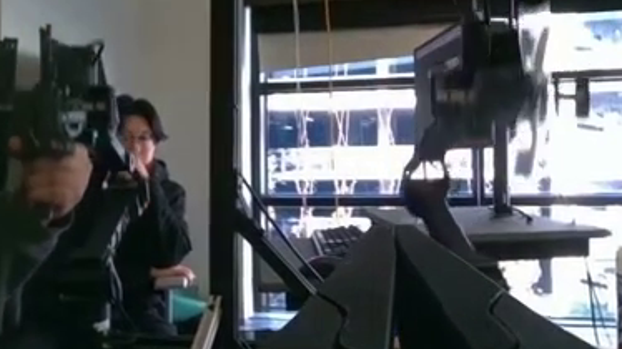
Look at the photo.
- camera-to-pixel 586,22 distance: 3.3 m
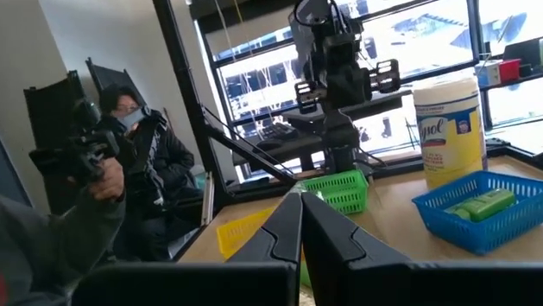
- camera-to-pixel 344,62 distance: 0.5 m
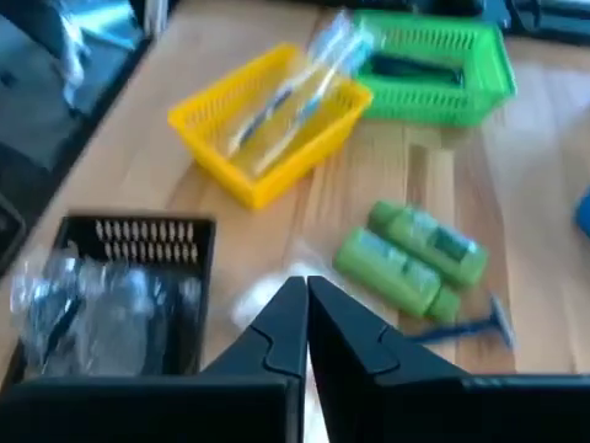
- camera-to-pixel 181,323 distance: 0.3 m
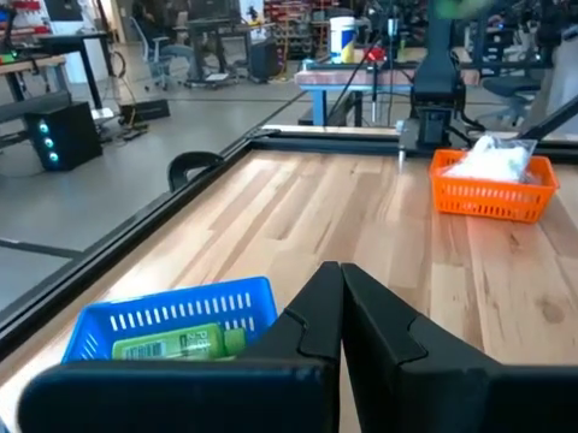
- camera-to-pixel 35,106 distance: 3.5 m
